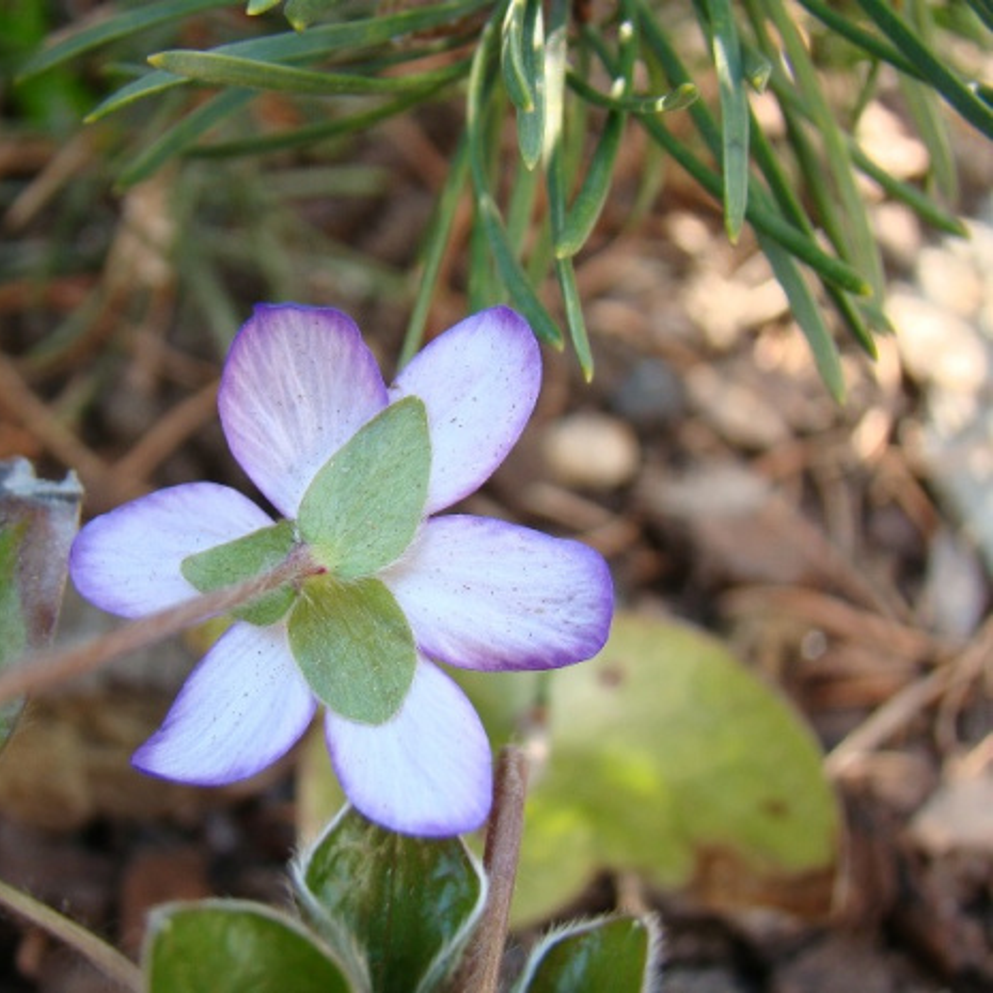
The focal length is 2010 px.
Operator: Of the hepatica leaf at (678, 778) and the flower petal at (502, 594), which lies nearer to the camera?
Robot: the flower petal
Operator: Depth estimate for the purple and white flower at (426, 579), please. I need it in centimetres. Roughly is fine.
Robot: ~10 centimetres
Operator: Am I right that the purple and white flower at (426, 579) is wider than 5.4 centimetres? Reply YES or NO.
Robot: NO
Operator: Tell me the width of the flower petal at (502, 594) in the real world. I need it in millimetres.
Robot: ~7 millimetres
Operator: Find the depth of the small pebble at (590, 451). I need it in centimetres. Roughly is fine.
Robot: ~17 centimetres
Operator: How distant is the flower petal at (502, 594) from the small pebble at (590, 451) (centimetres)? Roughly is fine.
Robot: ~7 centimetres
